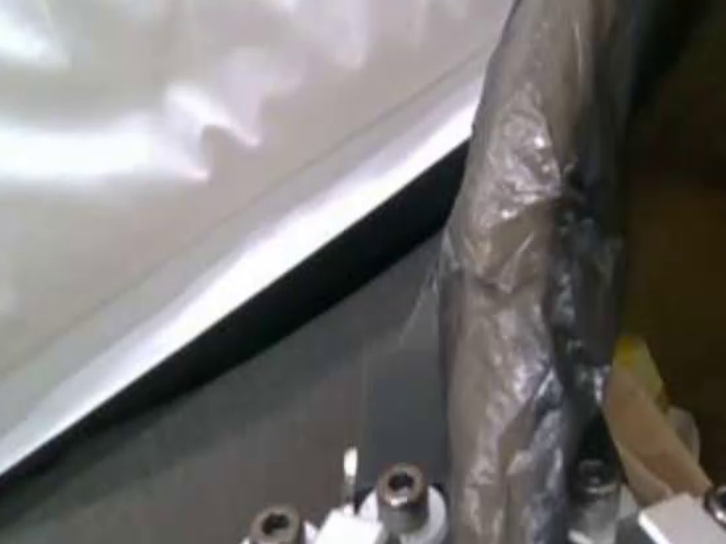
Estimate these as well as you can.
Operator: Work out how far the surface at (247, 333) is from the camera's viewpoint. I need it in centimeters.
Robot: Roughly 37.8 centimetres
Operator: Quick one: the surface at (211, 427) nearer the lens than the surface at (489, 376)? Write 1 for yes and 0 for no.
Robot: 0
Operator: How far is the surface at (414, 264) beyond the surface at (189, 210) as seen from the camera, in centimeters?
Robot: Roughly 13.4 centimetres
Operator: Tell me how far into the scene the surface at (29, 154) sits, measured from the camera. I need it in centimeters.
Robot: Roughly 28.6 centimetres
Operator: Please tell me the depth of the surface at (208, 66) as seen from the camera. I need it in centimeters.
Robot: Roughly 30.5 centimetres
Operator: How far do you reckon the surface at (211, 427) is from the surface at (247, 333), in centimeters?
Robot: Roughly 5.2 centimetres
